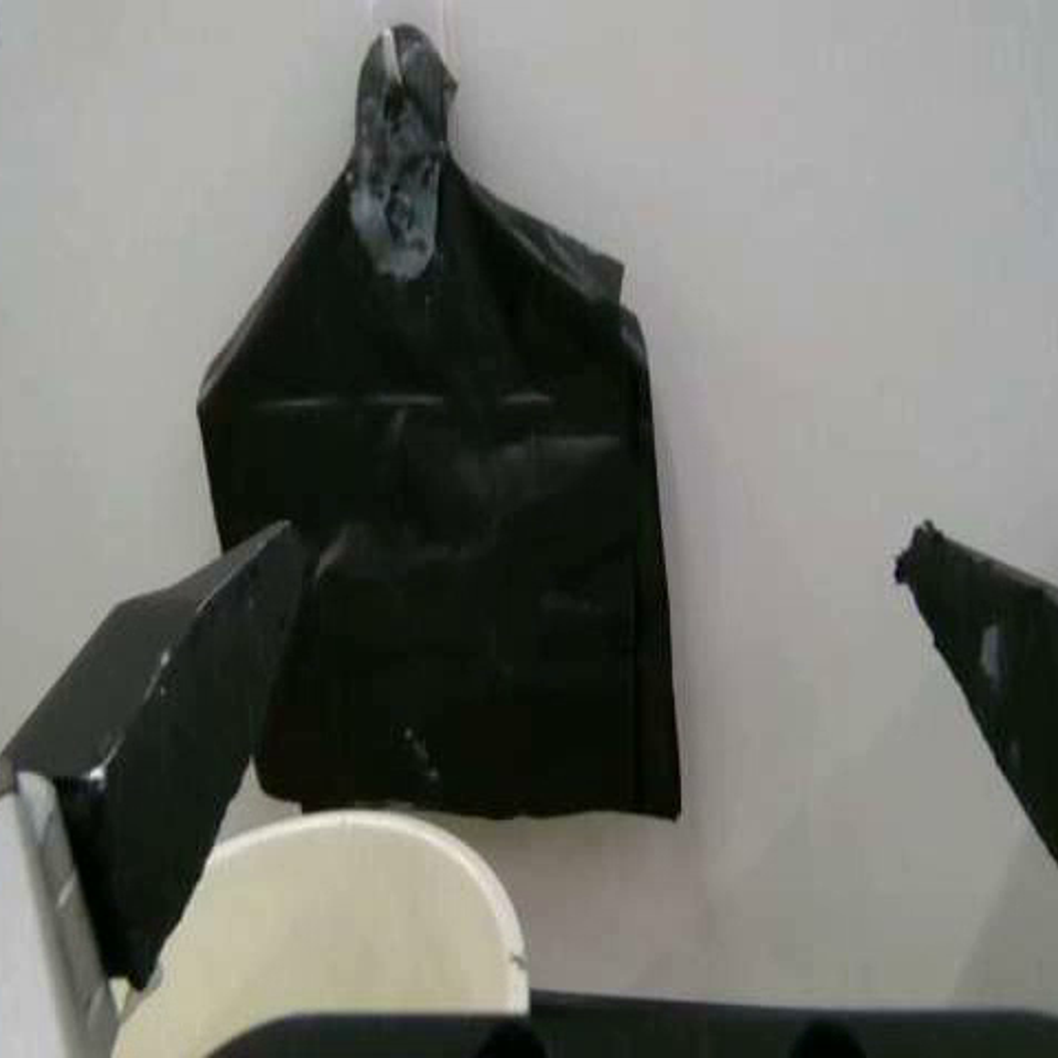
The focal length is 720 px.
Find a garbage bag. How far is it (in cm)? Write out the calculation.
Pixel: (426, 397)
Edges: (206, 450), (650, 412)
Size in the image = sqrt((650 - 206)^2 + (450 - 412)^2) = 446 px
Real size ≈ 31.4 cm
Depth = focal length * real size / size in the image = 720 * 31.4 / 446 = 50.7 cm
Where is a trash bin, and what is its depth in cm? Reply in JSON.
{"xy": [333, 913], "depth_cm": 46.2}
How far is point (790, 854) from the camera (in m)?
0.55
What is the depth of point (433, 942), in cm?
43.9
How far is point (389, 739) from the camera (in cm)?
55.1
